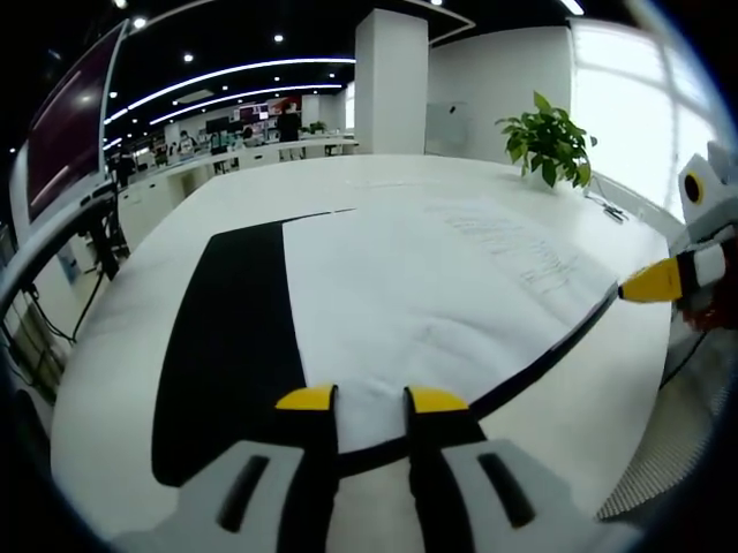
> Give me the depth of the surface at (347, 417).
Depth: 11 centimeters.
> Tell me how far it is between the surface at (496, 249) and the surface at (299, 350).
roughly 22 centimeters
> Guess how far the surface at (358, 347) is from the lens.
It's about 15 centimeters away.
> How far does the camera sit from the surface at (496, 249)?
24 centimeters or so.
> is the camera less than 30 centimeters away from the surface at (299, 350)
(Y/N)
Y
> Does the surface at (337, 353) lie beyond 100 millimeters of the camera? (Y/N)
Y
